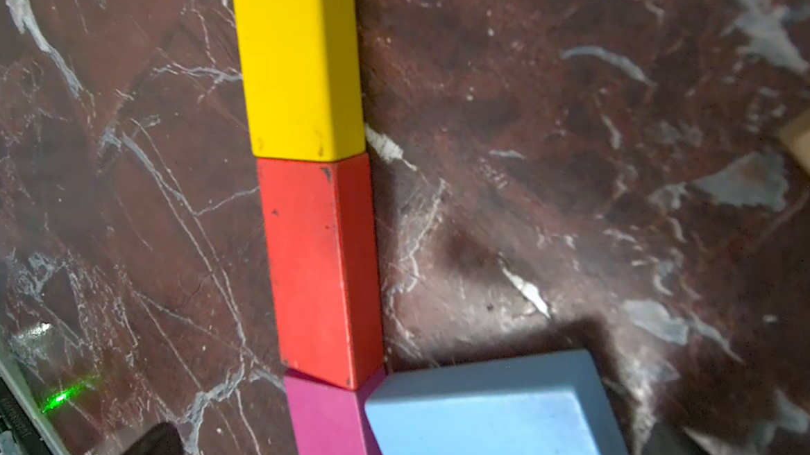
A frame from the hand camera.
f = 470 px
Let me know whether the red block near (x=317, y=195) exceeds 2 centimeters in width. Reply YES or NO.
YES

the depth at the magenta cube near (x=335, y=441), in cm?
The depth is 13.8 centimeters.

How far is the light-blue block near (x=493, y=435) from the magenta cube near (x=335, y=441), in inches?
Just about 2.1 inches.

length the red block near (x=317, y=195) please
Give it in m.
About 0.060 meters.

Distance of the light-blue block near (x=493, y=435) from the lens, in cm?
10.9 centimeters.

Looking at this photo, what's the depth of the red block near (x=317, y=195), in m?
The camera is 0.121 meters from the red block near (x=317, y=195).

